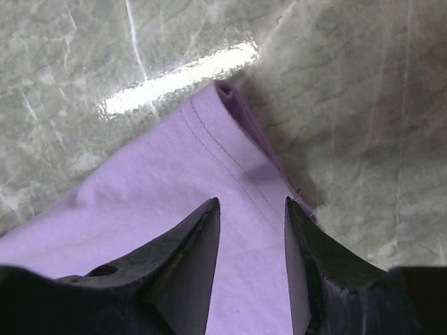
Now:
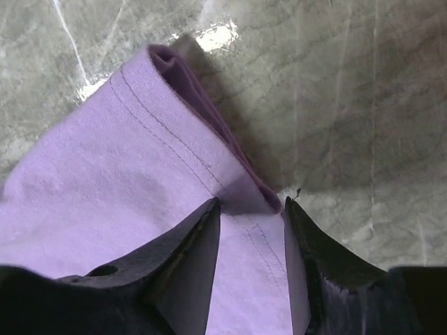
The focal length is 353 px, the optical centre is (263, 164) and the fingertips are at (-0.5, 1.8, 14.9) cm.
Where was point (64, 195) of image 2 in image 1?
[130, 204]
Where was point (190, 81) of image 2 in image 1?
[243, 110]
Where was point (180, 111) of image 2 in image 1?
[239, 137]
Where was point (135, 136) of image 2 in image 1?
[197, 156]
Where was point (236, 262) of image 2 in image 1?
[271, 271]
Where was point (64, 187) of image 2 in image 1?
[130, 197]
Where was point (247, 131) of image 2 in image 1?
[289, 154]
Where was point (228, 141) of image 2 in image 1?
[273, 162]
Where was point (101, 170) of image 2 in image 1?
[163, 184]
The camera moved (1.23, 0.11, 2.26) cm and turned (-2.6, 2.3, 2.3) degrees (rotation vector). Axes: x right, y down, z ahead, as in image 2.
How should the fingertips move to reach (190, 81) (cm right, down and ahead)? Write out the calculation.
Same point in image 1: (243, 110)
Lens distortion: small
With the camera's turn undone = (243, 110) rotated by (2.6, -2.3, -2.3) degrees = (226, 94)
Parallax in x = 226 − 190 = 36 px
Pixels from centre = 226 − 263 = -37 px
Depth = (focal length × move right − pixels from centre × move ahead) ÷ parallax = (353 × 1.23 − (-37) × 2.26) ÷ 36 = (434.19 − (-83.62)) ÷ 36 = 517.81 ÷ 36 = 14.4 cm
Right of the camera = (x − centre x) × depth ÷ focal length = (190 − 263) × 14.4 ÷ 353 = -3.0 cm
Down from the camera = (y − centre y) × depth ÷ focal length = (81 − 164) × 14.4 ÷ 353 = -3.4 cm
From the fingertips = (right, down, depth) − fingertips = (-3.0, -3.4, 14.4) − (-0.5, 1.8, 14.9) = (-2.5, -5.2, -0.5) cm
Would closing now pinch that exact spot? no
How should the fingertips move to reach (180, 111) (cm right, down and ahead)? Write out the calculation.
Same point in image 1: (239, 137)
Lens distortion: small
With the camera's turn undone = (239, 137) rotated by (2.6, -2.3, -2.3) degrees = (223, 122)
Parallax in x = 223 − 180 = 43 px
Pixels from centre = 223 − 263 = -40 px
Depth = (focal length × move right − pixels from centre × move ahead) ÷ parallax = (353 × 1.23 − (-40) × 2.26) ÷ 43 = (434.19 − (-90.4)) ÷ 43 = 524.59 ÷ 43 = 12.2 cm
Right of the camera = (x − centre x) × depth ÷ focal length = (180 − 263) × 12.2 ÷ 353 = -2.9 cm
Down from the camera = (y − centre y) × depth ÷ focal length = (111 − 164) × 12.2 ÷ 353 = -1.8 cm
From the fingertips = (right, down, depth) − fingertips = (-2.9, -1.8, 12.2) − (-0.5, 1.8, 14.9) = (-2.4, -3.6, -2.7) cm
Would closing now pinch that exact spot? no
